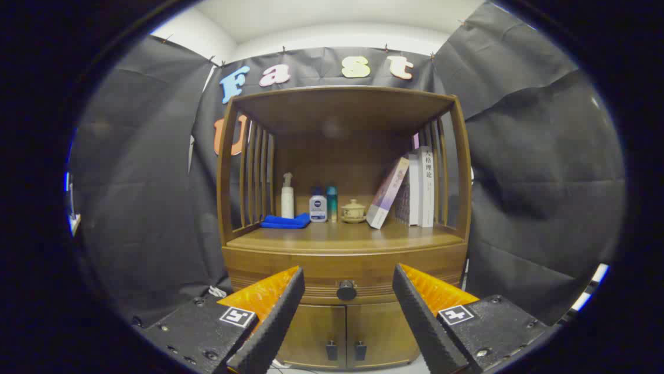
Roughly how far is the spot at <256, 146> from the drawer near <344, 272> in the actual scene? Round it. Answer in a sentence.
That's roughly 49 cm.
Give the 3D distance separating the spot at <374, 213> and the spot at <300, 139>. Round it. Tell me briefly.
Around 43 cm.
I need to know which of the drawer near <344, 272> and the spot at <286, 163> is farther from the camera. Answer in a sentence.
The spot at <286, 163> sits farther back.
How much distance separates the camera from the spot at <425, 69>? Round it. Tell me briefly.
Roughly 108 cm.
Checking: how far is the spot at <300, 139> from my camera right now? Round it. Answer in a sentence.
I'd estimate 72 cm.
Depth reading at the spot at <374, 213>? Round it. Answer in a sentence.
It's about 56 cm away.
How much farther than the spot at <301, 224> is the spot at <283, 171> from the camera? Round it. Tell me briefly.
About 15 cm.
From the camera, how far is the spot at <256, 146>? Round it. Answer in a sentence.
I'd say 56 cm.
